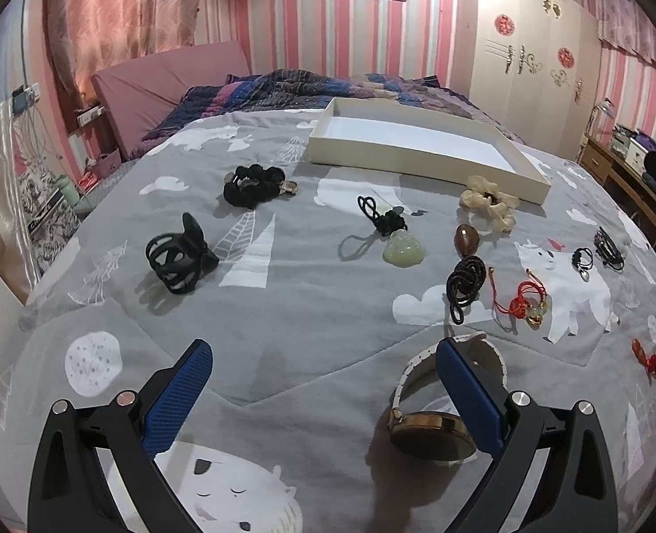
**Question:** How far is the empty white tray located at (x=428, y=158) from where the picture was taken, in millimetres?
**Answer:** approx. 287mm

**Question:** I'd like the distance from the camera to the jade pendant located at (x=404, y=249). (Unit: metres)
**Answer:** approx. 0.215m

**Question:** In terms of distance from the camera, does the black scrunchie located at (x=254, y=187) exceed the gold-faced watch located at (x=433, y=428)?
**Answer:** yep

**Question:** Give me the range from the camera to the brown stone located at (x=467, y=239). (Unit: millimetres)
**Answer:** approx. 219mm

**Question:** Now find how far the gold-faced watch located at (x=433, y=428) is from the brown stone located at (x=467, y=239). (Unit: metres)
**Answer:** approx. 0.174m

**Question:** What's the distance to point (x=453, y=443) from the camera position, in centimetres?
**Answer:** approx. 9.3cm

